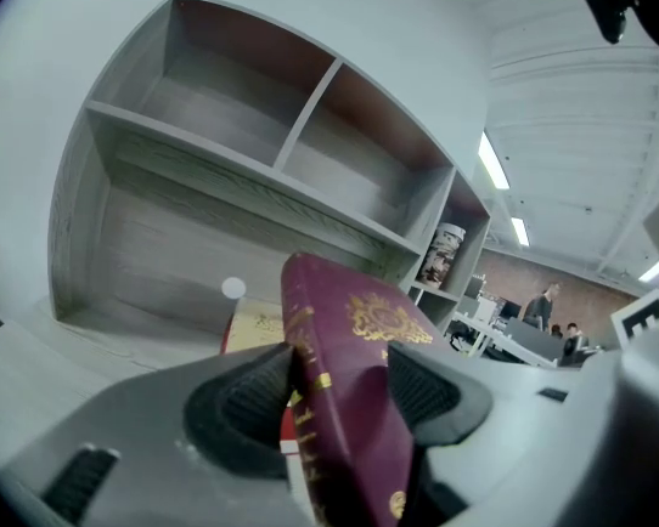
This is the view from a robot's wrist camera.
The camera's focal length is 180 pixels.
For point (463, 145) and point (381, 188), which is farther from the camera?
Point (463, 145).
I want to know how far point (463, 145) is from point (291, 277).
0.788 meters.
distance from camera to point (291, 277)?
0.137 meters.
